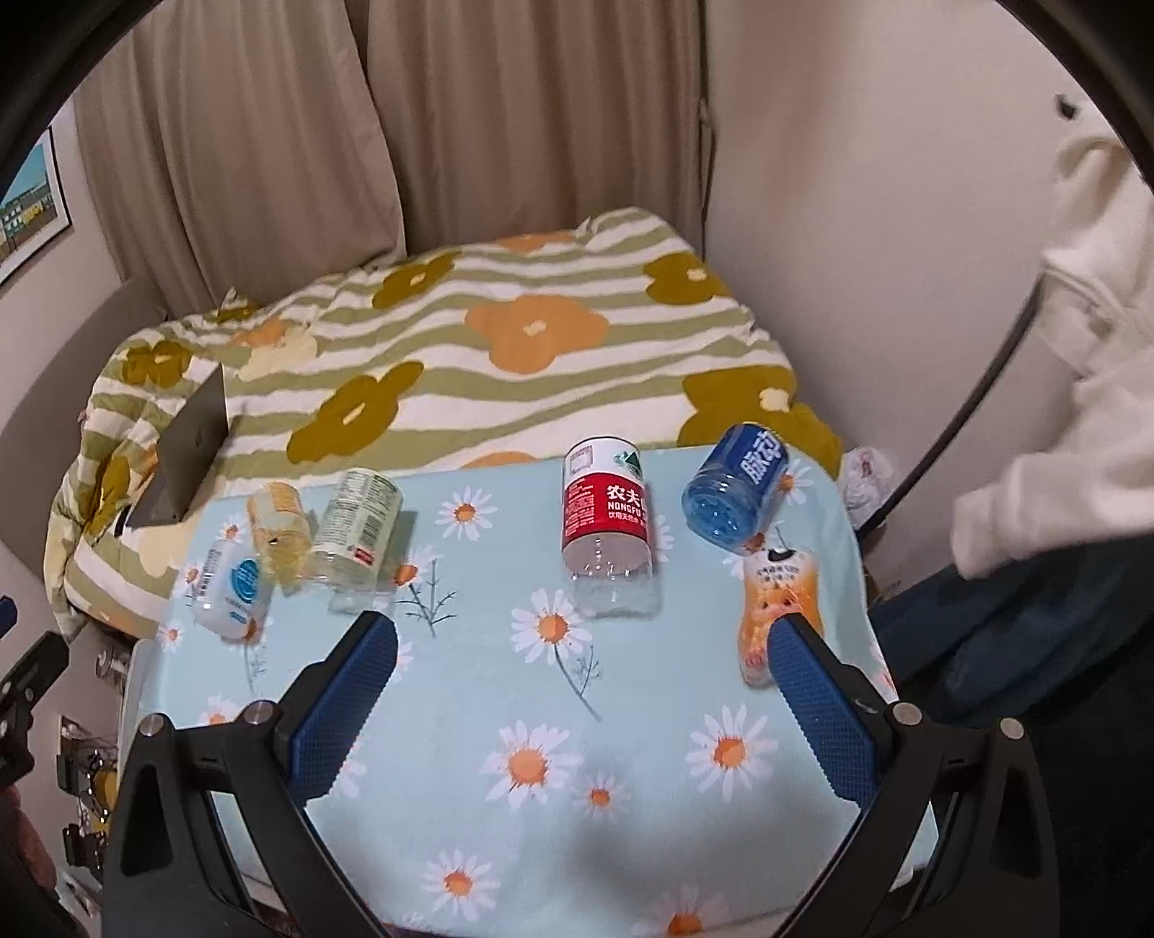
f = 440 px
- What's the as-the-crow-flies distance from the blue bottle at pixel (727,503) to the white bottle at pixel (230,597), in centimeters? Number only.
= 41.3
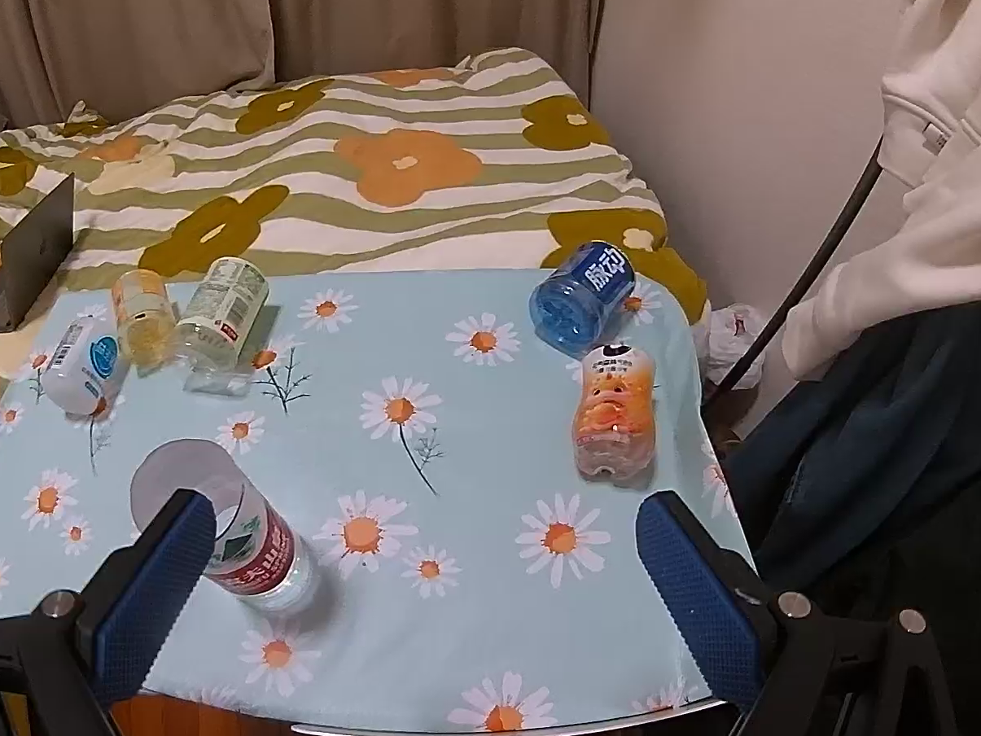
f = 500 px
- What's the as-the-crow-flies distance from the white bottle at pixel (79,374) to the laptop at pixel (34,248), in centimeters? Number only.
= 64.4
